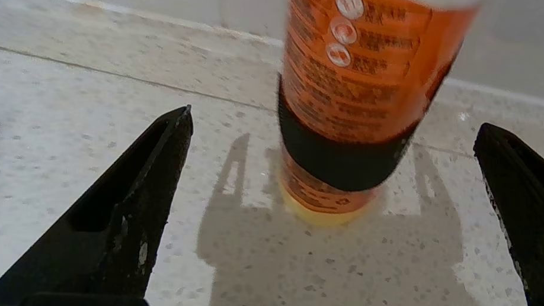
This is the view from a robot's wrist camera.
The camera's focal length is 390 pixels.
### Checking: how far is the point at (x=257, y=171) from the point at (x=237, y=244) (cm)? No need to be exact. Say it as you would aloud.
Four centimetres

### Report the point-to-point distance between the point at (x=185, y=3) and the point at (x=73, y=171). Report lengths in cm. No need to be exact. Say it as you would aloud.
Eleven centimetres

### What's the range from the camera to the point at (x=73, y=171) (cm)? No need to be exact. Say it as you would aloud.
Twenty-two centimetres

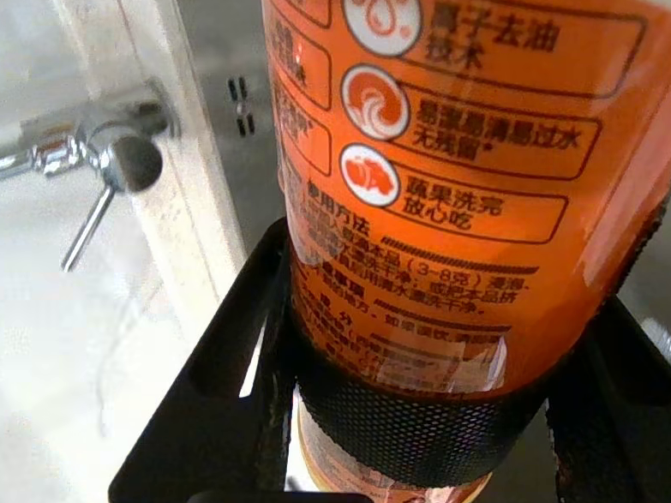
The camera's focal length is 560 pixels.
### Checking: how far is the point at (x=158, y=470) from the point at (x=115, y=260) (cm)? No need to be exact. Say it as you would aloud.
Fifty-four centimetres

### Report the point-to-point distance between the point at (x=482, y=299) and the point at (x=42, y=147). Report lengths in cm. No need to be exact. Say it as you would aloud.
Forty-three centimetres

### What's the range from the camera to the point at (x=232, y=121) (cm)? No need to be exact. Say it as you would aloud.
Forty-five centimetres

